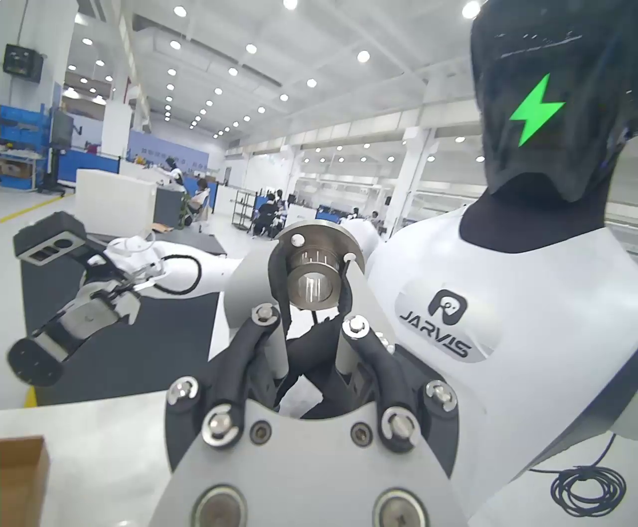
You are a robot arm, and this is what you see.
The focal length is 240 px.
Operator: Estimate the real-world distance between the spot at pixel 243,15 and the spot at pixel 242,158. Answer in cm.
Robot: 342.7 cm
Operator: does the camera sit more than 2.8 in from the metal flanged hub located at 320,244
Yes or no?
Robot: yes
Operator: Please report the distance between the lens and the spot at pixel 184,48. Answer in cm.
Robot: 559.6 cm
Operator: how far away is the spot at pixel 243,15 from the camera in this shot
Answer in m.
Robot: 4.374 m
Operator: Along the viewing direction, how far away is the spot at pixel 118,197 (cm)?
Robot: 90.5 cm
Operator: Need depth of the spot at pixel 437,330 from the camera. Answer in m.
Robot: 0.230 m
